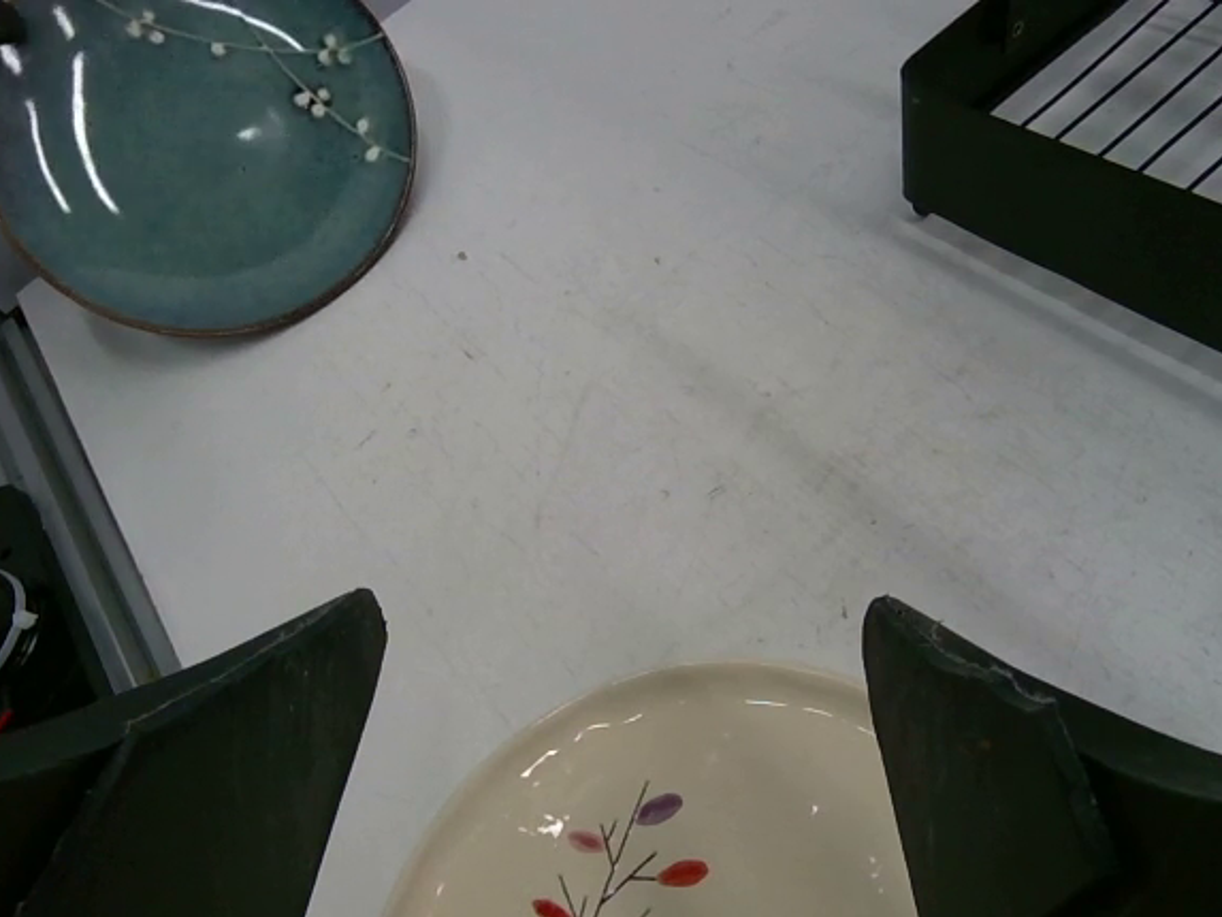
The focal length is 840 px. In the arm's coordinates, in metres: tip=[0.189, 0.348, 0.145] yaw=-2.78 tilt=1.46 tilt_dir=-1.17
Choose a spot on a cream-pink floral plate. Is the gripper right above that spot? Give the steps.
Cream-pink floral plate: pixel (677, 854)
Going straight down, the gripper lands at: (751, 789)
Offset right in the picture ≈ -0.023 m
Offset up in the picture ≈ -0.017 m
Picture right, in the arm's axes = (cos(yaw), sin(yaw)) = (cos(-2.78), sin(-2.78)) = (-0.935, -0.354)
Picture up, in the arm's axes = (-sin(yaw), cos(yaw)) = (0.354, -0.935)
Move = offset right × picture right + offset up × picture up = -0.023 × (-0.935, -0.354) + (-0.017) × (0.354, -0.935) = (0.015, 0.024) m
Target = tip + move = (0.189, 0.348) + (0.015, 0.024) = (0.204, 0.372) m
Length of the move = √(0.015² + 0.024²) = 0.028 m
Lined up (within 0.02 m)? 0.028 ≥ 0.02, so no
